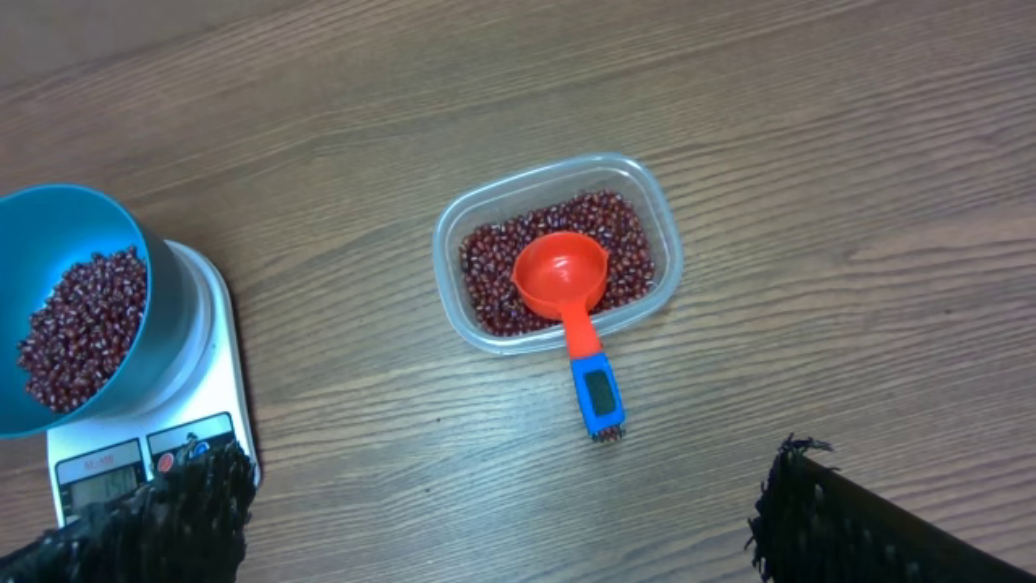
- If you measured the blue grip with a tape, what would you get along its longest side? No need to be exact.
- 0.04 metres
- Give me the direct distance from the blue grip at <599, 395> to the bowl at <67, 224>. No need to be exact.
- 0.41 metres
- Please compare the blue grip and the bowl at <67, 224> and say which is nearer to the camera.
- the blue grip
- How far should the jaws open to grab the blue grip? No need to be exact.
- 0.02 metres
